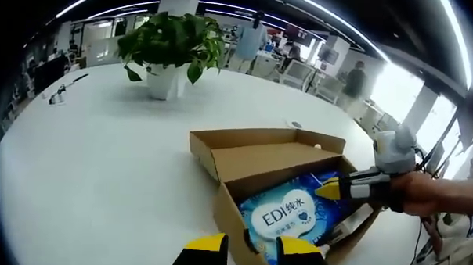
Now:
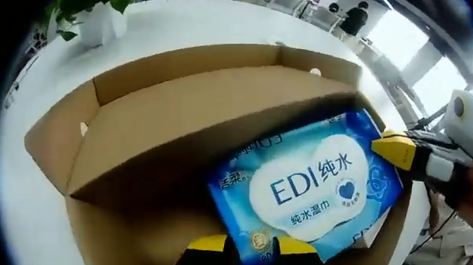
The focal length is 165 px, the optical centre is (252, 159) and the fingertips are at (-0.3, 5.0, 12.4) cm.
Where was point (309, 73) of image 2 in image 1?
[314, 147]
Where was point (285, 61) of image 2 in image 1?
[299, 139]
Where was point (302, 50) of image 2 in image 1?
[310, 132]
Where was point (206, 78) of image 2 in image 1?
[247, 150]
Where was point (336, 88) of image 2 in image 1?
[329, 155]
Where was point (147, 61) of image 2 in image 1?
[212, 133]
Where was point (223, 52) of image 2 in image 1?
[262, 134]
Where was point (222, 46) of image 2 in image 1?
[261, 129]
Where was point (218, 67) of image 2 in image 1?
[260, 143]
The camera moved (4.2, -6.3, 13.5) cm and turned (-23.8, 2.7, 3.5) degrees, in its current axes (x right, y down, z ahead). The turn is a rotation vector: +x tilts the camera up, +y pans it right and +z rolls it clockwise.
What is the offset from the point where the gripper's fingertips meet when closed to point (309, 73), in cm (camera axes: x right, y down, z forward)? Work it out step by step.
Match in image 1: (314, 147)
Lens distortion: too large to triangulate
Depth by eye ≈ 21.4 cm
Right of the camera ≈ 8.6 cm
Down from the camera ≈ -13.1 cm
Offset = (right, down, depth) − fingertips = (8.6, -13.1, 21.4) − (-0.3, 5.0, 12.4) = (8.9, -18.1, 9.0) cm
Between the fingers? no
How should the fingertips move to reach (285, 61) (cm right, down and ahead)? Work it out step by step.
Match in image 1: (299, 139)
Lens distortion: too large to triangulate
Depth by eye ≈ 24.6 cm
Right of the camera ≈ 5.7 cm
Down from the camera ≈ -17.2 cm
Offset = (right, down, depth) − fingertips = (5.7, -17.2, 24.6) − (-0.3, 5.0, 12.4) = (6.0, -22.2, 12.2) cm
Between the fingers? no
